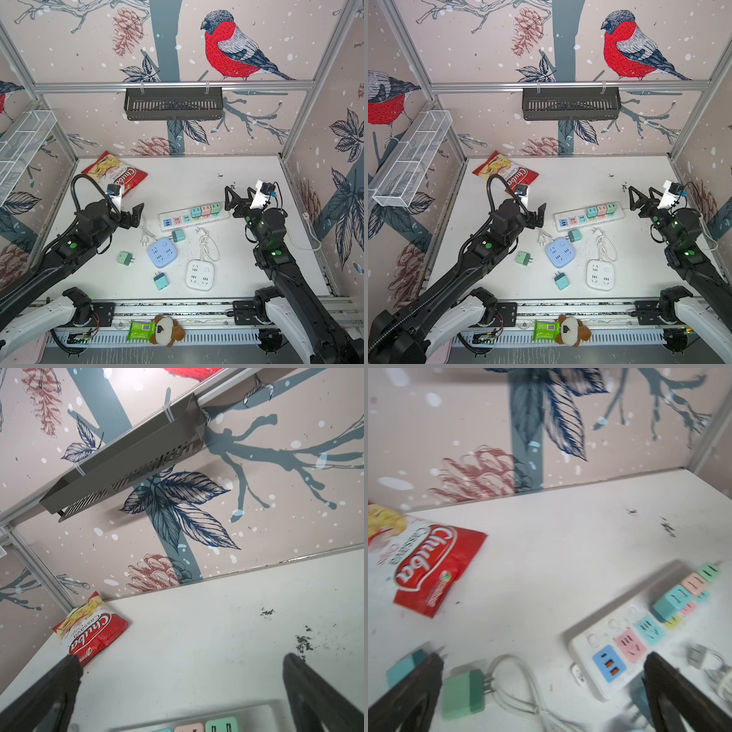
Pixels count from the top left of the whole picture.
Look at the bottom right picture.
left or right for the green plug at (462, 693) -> left
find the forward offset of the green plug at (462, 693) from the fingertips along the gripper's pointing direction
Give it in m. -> about 0.085 meters
